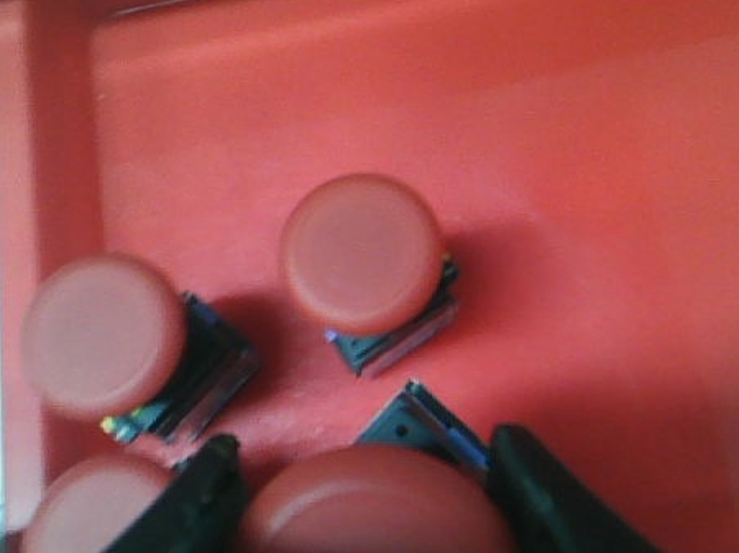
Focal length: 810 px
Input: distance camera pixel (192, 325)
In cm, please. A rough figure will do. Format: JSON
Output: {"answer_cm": 22}
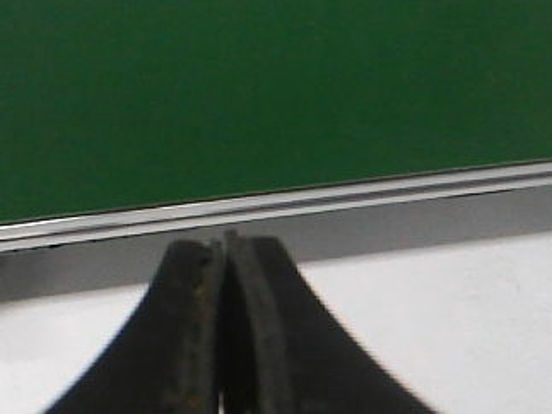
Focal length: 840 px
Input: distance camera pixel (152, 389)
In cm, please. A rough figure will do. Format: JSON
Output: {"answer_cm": 8}
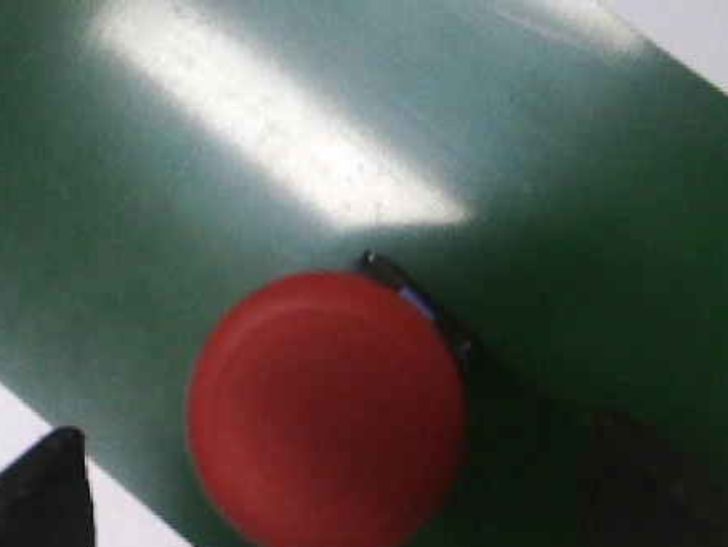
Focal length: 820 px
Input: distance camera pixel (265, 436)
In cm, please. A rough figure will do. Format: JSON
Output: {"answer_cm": 12}
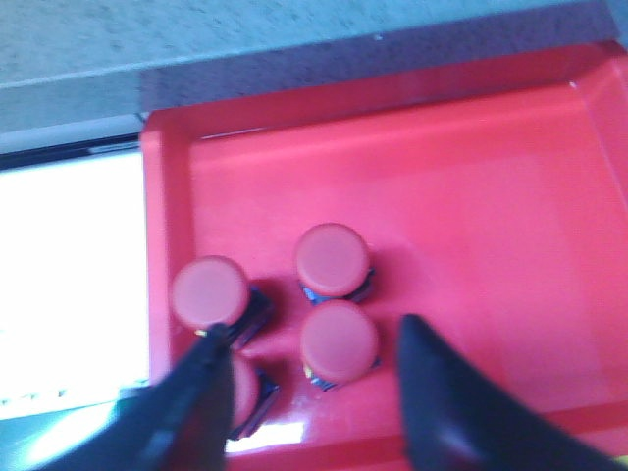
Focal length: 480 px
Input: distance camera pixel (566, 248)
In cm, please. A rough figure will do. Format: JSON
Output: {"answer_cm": 31}
